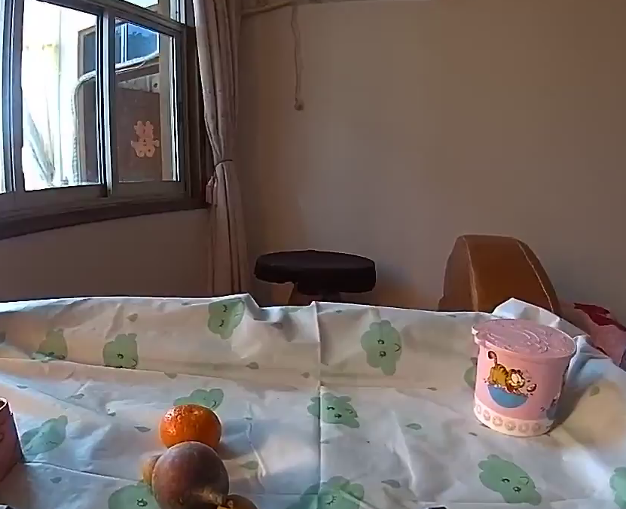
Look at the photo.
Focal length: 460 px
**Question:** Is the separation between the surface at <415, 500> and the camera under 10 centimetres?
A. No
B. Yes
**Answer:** A

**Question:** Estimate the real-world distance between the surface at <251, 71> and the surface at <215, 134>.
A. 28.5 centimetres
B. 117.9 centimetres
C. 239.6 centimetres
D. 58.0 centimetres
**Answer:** D

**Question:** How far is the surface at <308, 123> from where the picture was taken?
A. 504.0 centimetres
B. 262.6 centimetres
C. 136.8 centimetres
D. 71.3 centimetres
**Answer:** B

